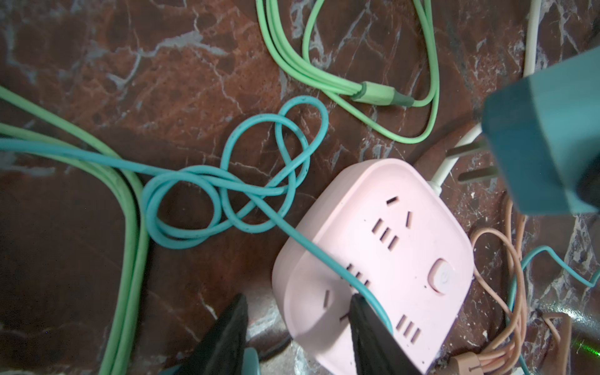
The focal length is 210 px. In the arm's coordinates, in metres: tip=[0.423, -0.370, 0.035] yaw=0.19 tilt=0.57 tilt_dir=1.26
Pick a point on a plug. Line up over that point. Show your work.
Plug: pixel (545, 138)
Going straight down, the gripper lands at: (297, 308)
Gap right in the image ≈ 0.059 m
Gap up in the image ≈ 0.062 m
Image right, in the arm's axes = (cos(yaw), sin(yaw)) = (cos(0.19), sin(0.19)) = (0.982, 0.189)
Image up, in the arm's axes = (-sin(yaw), cos(yaw)) = (-0.189, 0.982)
Move = gap right × image right + gap up × image up = 0.059 × (0.982, 0.189) + 0.062 × (-0.189, 0.982) = (0.046, 0.072) m
Goal = tip + move = (0.423, -0.370) + (0.046, 0.072) = (0.469, -0.298) m
Length of the move = √(0.046² + 0.072²) = 0.085 m
Lined up before the move (within 0.02 m)? 0.085 ≥ 0.02, so no
